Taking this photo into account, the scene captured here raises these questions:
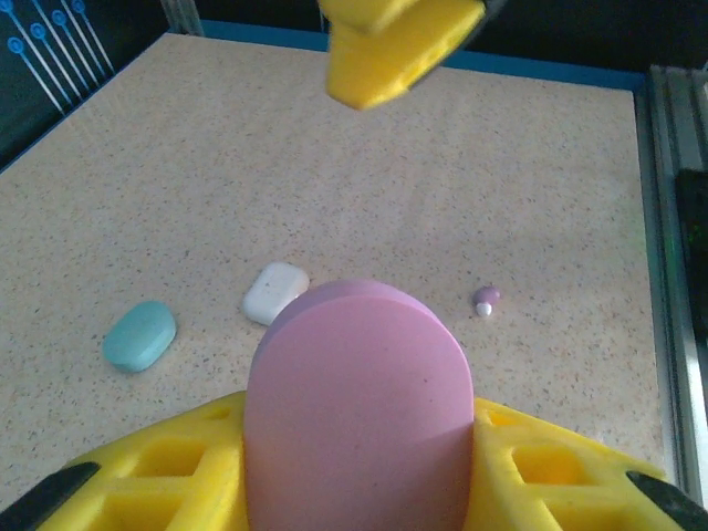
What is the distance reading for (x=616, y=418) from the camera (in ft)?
1.007

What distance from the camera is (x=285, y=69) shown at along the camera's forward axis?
0.611 m

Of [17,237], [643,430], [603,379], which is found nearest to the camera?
[643,430]

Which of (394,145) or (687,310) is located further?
(394,145)

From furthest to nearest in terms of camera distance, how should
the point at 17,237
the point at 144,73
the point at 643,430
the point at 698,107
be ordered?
1. the point at 144,73
2. the point at 698,107
3. the point at 17,237
4. the point at 643,430

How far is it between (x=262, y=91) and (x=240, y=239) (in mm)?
262

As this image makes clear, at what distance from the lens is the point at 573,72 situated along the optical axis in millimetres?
589

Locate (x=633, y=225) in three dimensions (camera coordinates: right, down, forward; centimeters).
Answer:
(27.0, -3.8, 41.2)

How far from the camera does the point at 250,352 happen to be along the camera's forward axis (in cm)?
35.3

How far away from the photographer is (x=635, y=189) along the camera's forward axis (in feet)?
1.442

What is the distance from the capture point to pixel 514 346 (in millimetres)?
344

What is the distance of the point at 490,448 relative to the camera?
6.5 cm

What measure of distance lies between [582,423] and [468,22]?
28.1cm

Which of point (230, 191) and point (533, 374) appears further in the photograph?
point (230, 191)

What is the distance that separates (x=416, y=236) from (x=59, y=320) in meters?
0.335

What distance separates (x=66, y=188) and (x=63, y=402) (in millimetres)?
264

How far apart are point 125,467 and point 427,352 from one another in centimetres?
4.8

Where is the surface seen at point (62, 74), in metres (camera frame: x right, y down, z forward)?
(-0.394, -0.257, 0.576)

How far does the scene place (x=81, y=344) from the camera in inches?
14.34

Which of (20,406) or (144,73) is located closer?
(20,406)

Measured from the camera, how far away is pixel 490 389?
324 millimetres

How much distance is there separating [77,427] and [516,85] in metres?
0.602

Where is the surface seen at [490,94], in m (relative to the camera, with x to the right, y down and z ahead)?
(0.176, -0.219, 0.551)
